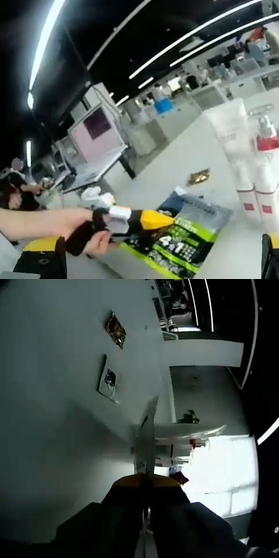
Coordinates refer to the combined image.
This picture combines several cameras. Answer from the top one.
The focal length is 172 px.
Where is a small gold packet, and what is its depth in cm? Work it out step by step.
Pixel: (199, 176)
Edges: (188, 180), (210, 174)
Size in pixels = sqrt((210 - 188)**2 + (180 - 174)**2) = 23 px
True size ~ 6.5 cm
Distance from the camera = focal length * true size / size in pixels = 172 * 6.5 / 23 = 48.6 cm
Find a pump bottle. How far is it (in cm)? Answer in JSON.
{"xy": [275, 166], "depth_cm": 18.3}
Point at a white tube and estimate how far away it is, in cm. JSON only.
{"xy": [233, 150], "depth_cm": 23.0}
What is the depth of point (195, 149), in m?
0.68
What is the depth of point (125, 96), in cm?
478.4
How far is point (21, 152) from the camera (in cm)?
343.2
